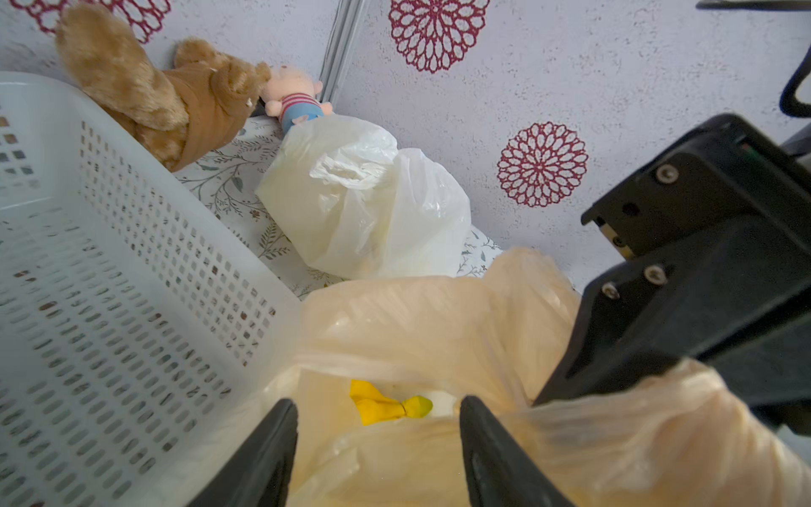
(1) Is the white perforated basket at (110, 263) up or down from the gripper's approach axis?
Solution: To aim directly at the white perforated basket at (110, 263), the end effector must shift, in its own frame, down.
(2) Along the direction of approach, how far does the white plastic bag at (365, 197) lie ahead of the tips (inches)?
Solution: The approach depth from the fingertips to the white plastic bag at (365, 197) is about 10.3 inches.
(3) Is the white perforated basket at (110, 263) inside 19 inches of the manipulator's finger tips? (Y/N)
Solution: Y
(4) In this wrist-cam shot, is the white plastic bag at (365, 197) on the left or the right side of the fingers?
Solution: In this image, the white plastic bag at (365, 197) sits on the gripper's left.
